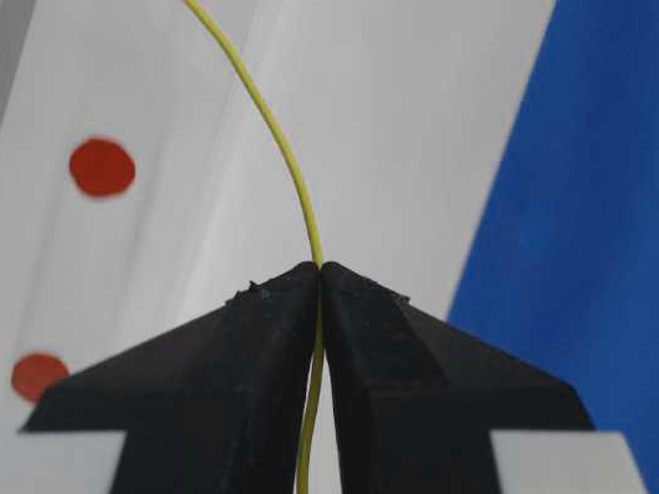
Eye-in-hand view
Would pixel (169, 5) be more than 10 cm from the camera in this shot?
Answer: yep
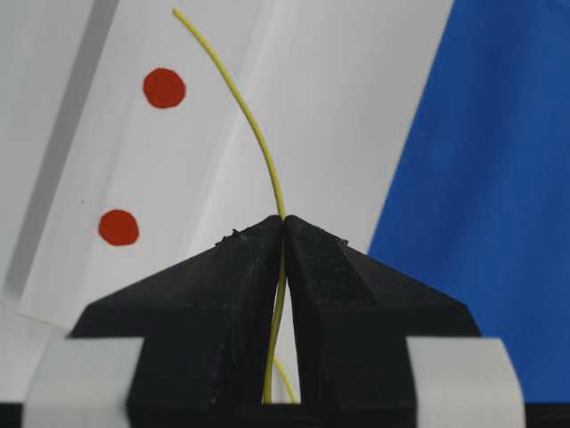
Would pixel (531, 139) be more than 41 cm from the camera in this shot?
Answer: nope
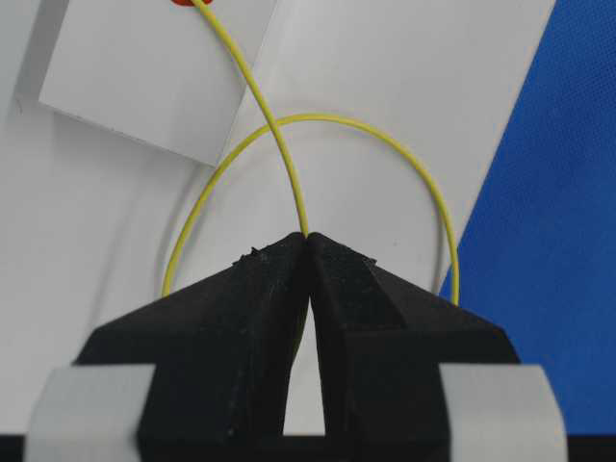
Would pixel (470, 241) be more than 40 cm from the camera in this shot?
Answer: nope
